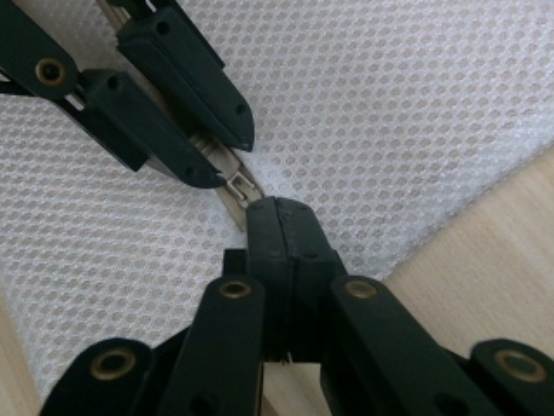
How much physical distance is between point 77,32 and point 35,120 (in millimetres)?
35

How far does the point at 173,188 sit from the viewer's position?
119 millimetres

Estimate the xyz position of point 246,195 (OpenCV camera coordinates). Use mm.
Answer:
(-10, -4, 118)

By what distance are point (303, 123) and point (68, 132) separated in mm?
80

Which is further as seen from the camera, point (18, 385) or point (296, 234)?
point (18, 385)

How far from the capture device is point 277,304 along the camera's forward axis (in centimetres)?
6.9

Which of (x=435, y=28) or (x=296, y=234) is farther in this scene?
(x=435, y=28)

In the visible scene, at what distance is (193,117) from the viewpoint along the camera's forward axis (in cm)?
10.1

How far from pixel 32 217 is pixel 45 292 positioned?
0.084ft

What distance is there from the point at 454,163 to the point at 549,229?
0.03 metres

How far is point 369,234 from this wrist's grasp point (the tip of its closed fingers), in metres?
0.03

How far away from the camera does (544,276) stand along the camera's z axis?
113 millimetres

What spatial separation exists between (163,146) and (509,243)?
0.10m

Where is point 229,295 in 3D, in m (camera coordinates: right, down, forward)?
(-0.008, 0.014, 0.061)

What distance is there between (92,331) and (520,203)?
0.13 m

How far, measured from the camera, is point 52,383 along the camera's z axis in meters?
0.10

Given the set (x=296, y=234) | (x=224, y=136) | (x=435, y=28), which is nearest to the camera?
(x=296, y=234)

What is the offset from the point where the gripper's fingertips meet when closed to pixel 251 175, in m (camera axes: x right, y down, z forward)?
(-0.007, -0.017, 0.006)

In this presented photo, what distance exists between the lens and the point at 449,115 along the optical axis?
0.398ft

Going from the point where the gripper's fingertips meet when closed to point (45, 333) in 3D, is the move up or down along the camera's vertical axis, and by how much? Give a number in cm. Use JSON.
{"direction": "down", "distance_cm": 3.3}

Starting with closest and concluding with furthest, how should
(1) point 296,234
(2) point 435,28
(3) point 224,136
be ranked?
(1) point 296,234 < (3) point 224,136 < (2) point 435,28

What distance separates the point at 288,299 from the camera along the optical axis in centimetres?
6.8

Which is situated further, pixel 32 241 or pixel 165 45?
pixel 32 241

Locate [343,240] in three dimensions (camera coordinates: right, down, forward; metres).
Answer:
(0.020, 0.010, 0.115)

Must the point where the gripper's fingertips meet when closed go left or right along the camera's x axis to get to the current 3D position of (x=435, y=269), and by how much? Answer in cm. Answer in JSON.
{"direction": "right", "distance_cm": 4.7}

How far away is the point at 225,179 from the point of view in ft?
0.34

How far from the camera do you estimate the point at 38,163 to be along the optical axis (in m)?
0.12
